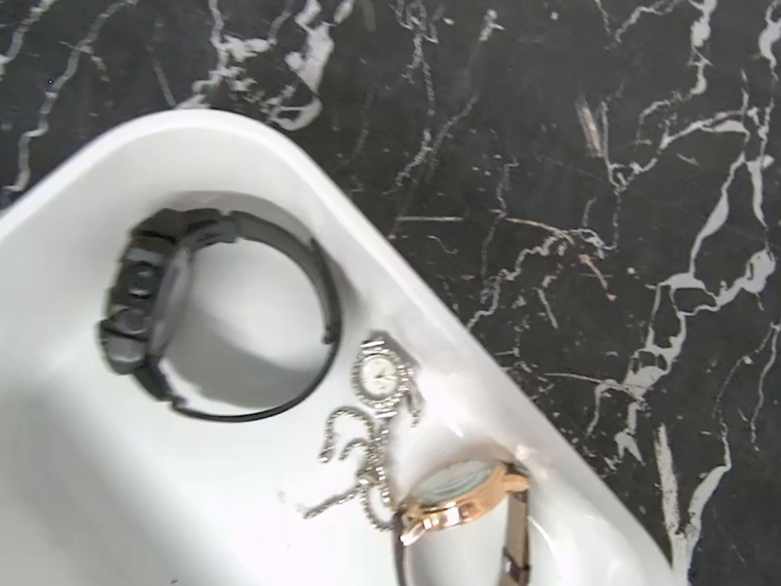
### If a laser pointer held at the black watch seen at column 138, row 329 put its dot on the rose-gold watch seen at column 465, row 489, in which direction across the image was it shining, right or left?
right

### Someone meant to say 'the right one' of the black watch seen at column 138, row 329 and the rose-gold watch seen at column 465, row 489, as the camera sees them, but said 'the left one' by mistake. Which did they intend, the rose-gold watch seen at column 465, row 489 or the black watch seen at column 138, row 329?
the rose-gold watch

